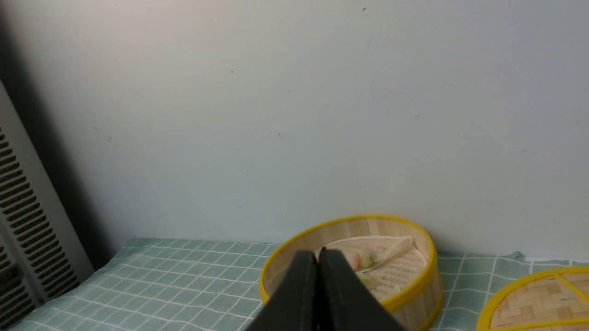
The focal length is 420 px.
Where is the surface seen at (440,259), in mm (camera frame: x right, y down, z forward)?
(217, 136, 662)

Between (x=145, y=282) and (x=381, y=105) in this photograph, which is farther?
(x=145, y=282)

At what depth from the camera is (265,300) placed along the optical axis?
57.3 cm

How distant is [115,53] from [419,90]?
2.070ft

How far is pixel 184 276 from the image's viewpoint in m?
0.843

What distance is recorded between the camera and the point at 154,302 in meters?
0.782

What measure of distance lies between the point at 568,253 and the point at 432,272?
208 mm

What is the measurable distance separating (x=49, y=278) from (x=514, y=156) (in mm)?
1101

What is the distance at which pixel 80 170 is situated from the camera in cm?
113.4

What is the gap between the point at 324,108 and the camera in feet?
2.221

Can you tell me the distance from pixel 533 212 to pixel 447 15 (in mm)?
294

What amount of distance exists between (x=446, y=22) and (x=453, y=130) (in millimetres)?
145

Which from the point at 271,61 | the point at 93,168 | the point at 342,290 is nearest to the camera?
the point at 342,290

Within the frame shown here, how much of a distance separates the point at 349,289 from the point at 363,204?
2.090 feet

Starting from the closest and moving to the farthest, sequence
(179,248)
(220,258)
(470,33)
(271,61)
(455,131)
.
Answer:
(470,33) → (455,131) → (271,61) → (220,258) → (179,248)

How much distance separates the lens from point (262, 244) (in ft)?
2.889

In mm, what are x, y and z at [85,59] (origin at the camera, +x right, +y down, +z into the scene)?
(-478, -251, 922)

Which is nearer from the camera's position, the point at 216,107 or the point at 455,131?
the point at 455,131

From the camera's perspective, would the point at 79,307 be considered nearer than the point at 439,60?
No

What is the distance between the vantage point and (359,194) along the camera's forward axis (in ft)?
2.342

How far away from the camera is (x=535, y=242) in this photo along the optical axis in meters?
0.600

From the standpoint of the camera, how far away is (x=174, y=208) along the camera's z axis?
3.268ft

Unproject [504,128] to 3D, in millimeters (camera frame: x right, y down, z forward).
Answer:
(266, -58, 556)
